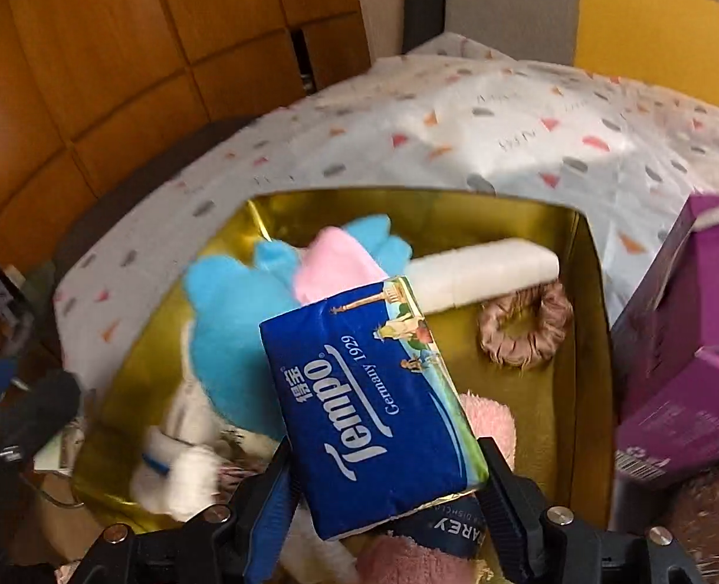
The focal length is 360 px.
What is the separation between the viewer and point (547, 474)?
156mm

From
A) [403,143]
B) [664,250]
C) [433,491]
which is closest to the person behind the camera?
[433,491]

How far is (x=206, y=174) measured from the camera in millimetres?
545

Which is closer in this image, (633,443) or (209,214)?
(633,443)

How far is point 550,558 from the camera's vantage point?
54 millimetres

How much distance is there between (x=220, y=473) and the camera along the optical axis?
140 millimetres

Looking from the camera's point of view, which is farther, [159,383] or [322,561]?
[159,383]

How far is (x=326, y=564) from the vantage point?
0.409 feet

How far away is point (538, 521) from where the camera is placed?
2.49 inches

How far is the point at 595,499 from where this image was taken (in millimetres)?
109

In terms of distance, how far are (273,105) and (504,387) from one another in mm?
1208

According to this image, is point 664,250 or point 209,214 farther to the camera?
point 209,214

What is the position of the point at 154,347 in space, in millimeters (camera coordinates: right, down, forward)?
(-150, 35, 232)

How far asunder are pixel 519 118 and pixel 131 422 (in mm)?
532

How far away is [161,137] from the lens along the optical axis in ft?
2.801

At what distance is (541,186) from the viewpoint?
33.2cm

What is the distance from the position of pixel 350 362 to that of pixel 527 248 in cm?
16.2

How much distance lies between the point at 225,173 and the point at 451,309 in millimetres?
432

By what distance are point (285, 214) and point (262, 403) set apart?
22.7 centimetres

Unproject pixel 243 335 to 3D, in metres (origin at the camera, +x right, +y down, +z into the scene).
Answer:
(-0.045, 0.016, 0.137)

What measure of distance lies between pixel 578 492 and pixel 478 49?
0.997m

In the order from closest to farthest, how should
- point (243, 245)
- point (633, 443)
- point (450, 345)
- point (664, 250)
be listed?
point (633, 443)
point (664, 250)
point (450, 345)
point (243, 245)

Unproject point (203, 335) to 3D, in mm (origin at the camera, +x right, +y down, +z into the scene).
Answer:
(-65, 16, 139)
